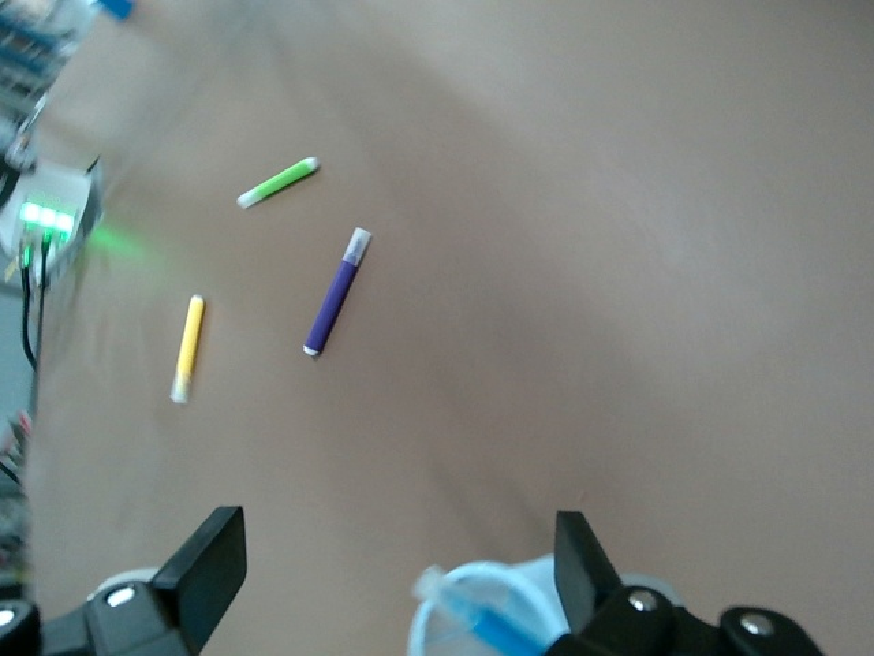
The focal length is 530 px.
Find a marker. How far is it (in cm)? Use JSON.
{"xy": [344, 276], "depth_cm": 51.1}
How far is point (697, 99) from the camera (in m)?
0.362
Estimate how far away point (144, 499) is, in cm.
63.2
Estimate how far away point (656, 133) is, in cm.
37.2
